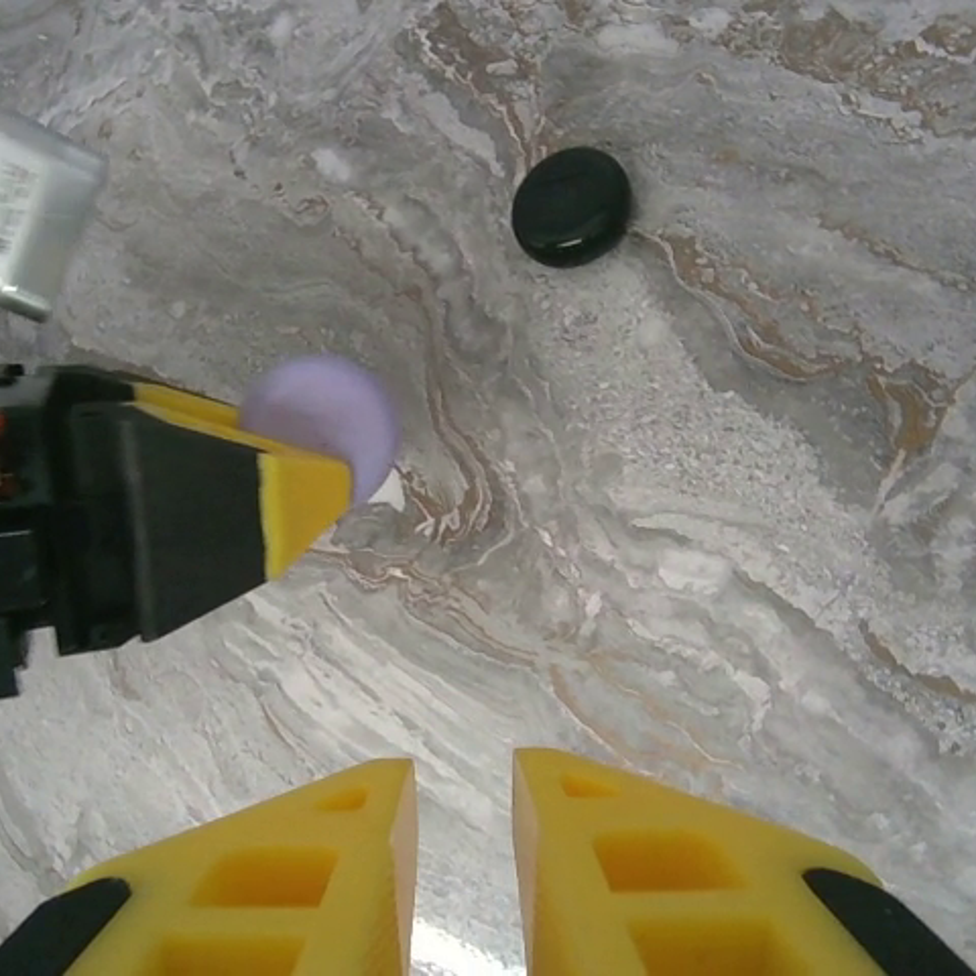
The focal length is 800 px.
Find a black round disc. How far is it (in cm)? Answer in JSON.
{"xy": [570, 212], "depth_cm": 31.0}
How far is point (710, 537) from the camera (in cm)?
27.6
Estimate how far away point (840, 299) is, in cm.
27.4
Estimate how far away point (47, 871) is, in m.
0.383
